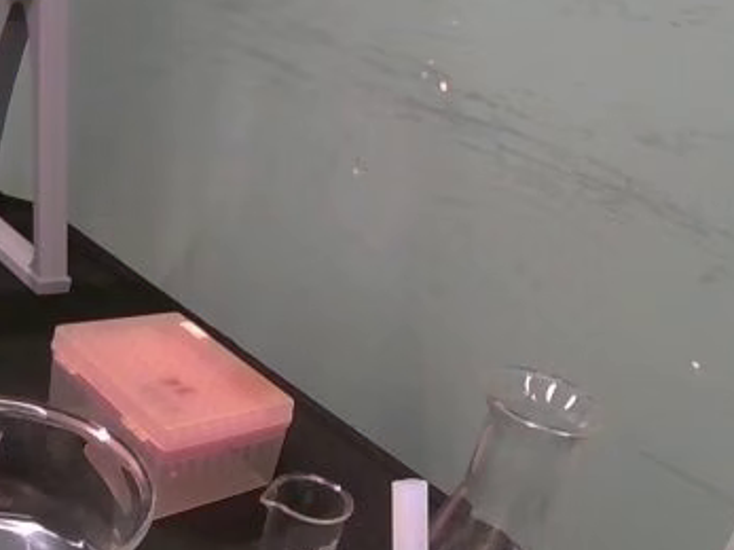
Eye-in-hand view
Of the point at 328,447 and the point at 261,58, which lies nearer to the camera? Answer: the point at 328,447
Can you see whether the point at 551,419 or the point at 411,314 is farther from the camera? Answer: the point at 411,314
the depth at the point at 98,121? Answer: 123.9 centimeters
Compared with the point at 151,72, is the point at 415,409 farther from the camera? (yes/no) Answer: no
Q: distance between the point at 415,409 and the point at 261,58? Answer: 44.3 centimeters
Can you measure the point at 328,447 to the point at 98,121? Answer: 87.5 centimeters
Q: distance between the point at 411,314 and the point at 151,72? Answer: 53.5 centimeters
